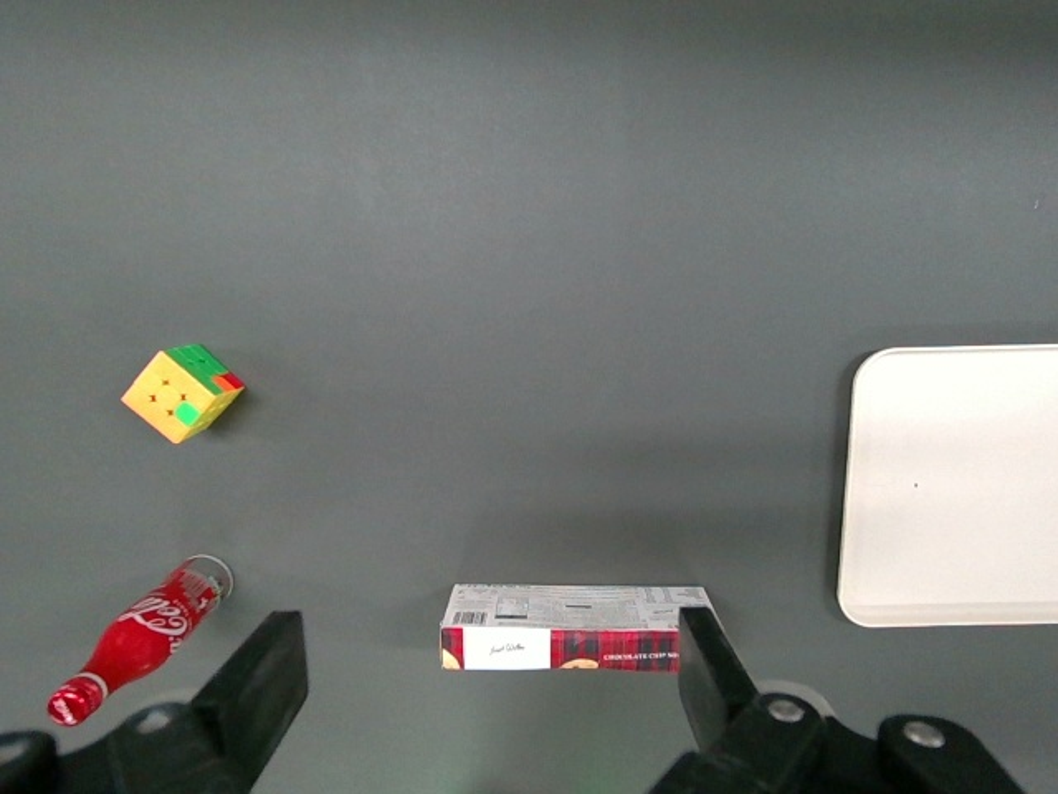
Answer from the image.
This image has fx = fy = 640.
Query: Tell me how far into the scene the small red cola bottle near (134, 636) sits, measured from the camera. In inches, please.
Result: 18.9 inches.
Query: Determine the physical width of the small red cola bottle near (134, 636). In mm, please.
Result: 51 millimetres.
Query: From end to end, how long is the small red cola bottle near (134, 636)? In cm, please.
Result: 18.5 centimetres.
